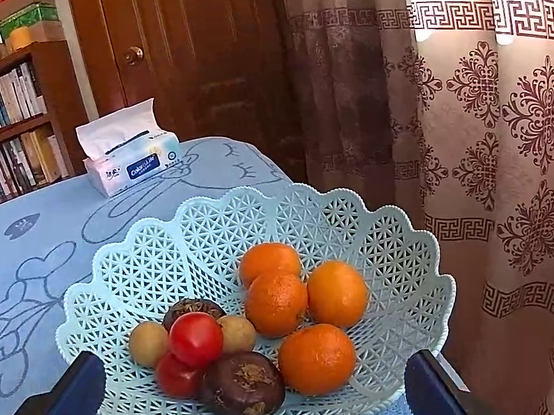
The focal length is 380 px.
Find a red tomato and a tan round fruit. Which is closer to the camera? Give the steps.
Red tomato: at (195, 334), depth ~ 17.9 cm
Tan round fruit: at (147, 339), depth ~ 20.5 cm
Depths: 17.9 < 20.5
Closer to the camera: red tomato
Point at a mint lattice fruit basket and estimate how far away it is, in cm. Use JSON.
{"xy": [188, 255], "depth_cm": 28.3}
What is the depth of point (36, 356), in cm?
25.3
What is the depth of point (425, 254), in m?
0.206
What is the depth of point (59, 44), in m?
1.131
